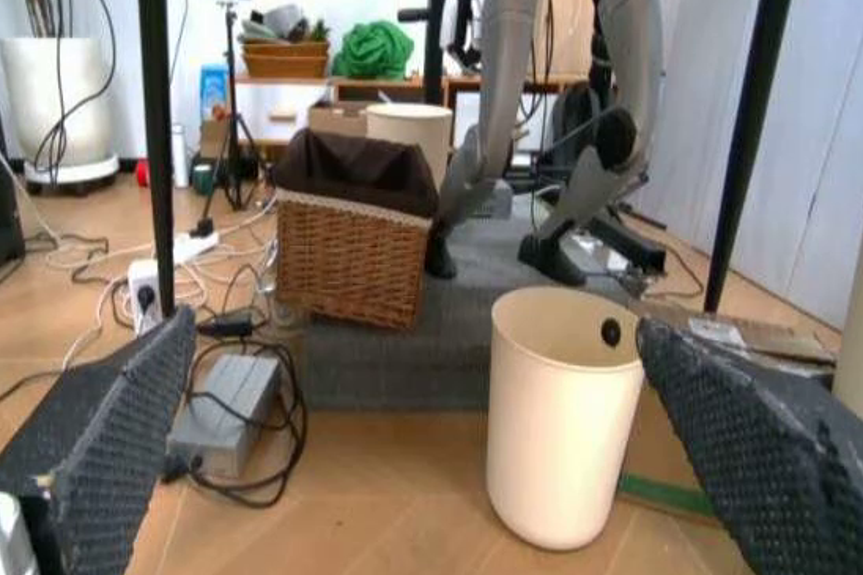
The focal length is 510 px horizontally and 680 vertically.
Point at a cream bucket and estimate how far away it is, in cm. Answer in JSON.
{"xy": [558, 411], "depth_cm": 67.9}
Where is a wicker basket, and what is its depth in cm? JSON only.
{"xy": [351, 244], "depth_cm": 101.2}
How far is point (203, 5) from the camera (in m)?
2.47
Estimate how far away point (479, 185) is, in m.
1.11
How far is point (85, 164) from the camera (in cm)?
228.6
